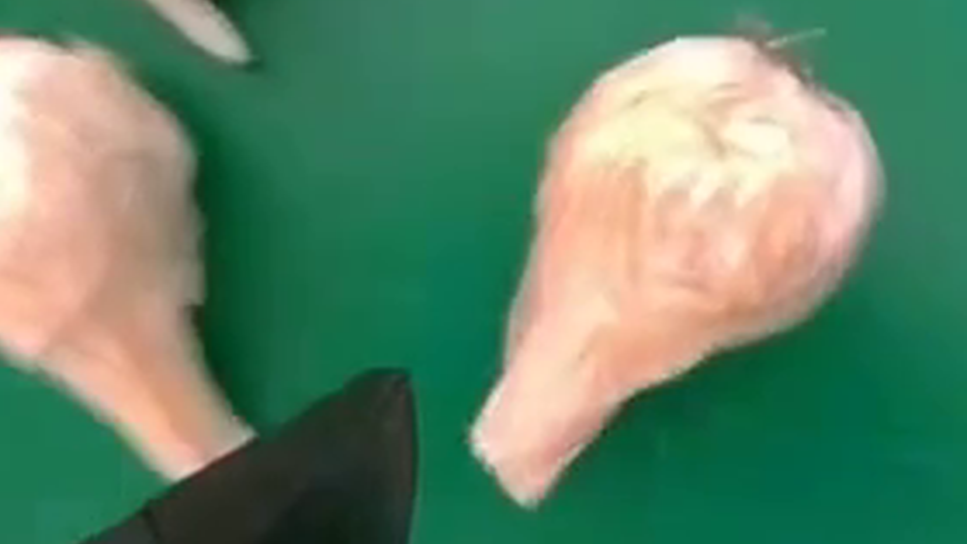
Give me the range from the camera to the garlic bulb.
0.133 m
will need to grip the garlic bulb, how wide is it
0.035 m
